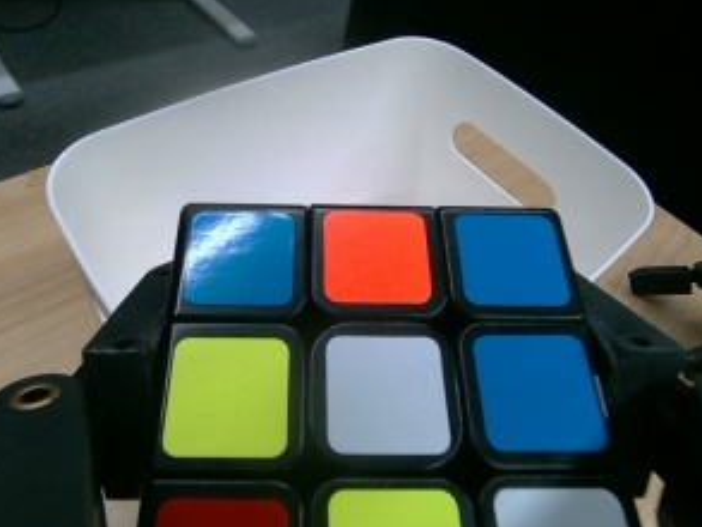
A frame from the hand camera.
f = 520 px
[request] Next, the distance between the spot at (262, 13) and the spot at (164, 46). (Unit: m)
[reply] Approximately 0.428 m.
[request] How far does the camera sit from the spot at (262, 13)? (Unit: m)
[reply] Approximately 1.848 m.
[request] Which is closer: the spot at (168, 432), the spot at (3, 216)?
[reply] The spot at (168, 432).
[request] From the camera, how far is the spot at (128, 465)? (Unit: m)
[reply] Approximately 0.071 m.
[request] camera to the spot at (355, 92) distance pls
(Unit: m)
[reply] Approximately 0.331 m.
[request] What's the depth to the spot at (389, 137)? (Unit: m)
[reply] Approximately 0.377 m.
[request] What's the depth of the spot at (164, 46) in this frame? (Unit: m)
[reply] Approximately 1.597 m.
